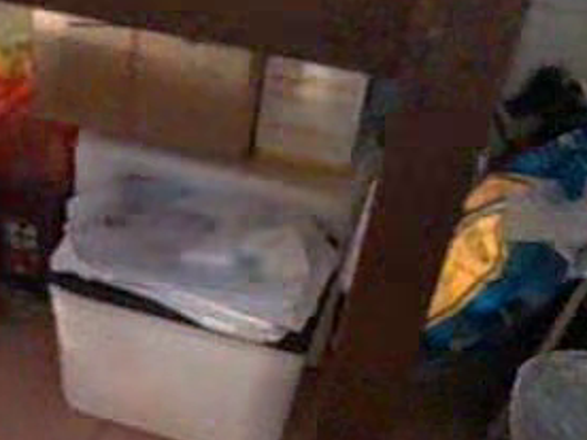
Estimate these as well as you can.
How do pixel (392,143) and pixel (62,77) compare, which is closer to the camera? -> pixel (392,143)
What is the direct line distance between pixel (62,77) and pixel (562,328) in millimetres? -> 711
From where the camera is, is pixel (562,328) the more distant one compared to pixel (349,404)? Answer yes or no. -> yes
closer one? pixel (217,292) / pixel (98,3) -> pixel (98,3)
Quick sanity check: pixel (5,96) more than 3000 mm out from the camera? Answer yes or no. -> no
Estimate how far pixel (349,404) lies from pixel (5,96) in the physical scene. Measure in millimetres. -> 758
